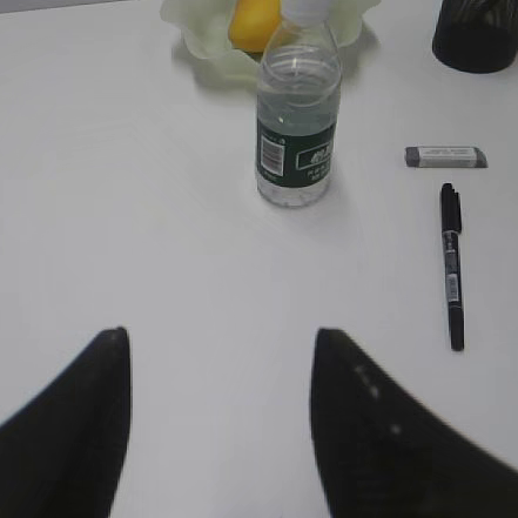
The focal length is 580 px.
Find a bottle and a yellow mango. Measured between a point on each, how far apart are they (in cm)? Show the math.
Bottle: at (302, 68), depth ≈ 36.6 cm
Yellow mango: at (255, 21), depth ≈ 55.4 cm
Difference across the image ≈ 9.4 cm
Depth difference = 55.4 - 36.6 = 18.8 cm
Total distance = √(difference across the image² + depth difference²) = √(9.4² + 18.8²) = 21.0 cm
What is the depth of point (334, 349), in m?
0.105
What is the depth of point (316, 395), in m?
0.113
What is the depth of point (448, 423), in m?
0.340
